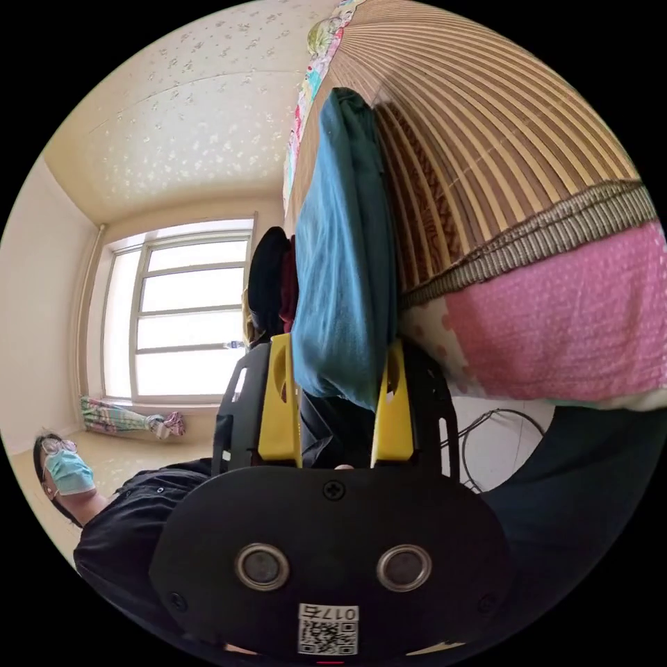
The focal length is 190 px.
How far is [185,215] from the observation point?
1.45 metres

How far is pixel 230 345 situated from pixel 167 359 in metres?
0.77

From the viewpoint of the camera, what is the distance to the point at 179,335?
5.409 feet

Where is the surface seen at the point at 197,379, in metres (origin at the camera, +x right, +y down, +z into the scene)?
(-1.394, 0.395, 1.681)

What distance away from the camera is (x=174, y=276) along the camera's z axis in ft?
5.36

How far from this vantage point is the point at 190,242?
166.7 cm

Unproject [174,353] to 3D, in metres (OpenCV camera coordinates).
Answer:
(-1.655, 0.136, 1.621)

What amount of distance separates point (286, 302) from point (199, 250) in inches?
74.94

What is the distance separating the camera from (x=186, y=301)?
1.68 meters

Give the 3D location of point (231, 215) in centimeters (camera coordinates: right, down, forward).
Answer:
(-105.4, -127.6, 159.6)

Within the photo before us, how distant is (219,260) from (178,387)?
1.41 metres

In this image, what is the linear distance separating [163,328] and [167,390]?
0.64m

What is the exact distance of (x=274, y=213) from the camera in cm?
170.8

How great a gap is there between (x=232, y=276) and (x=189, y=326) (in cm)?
69.6

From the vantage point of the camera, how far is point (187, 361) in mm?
1661

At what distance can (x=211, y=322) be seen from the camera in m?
1.76

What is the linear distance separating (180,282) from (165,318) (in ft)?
1.38

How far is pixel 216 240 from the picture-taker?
1752mm
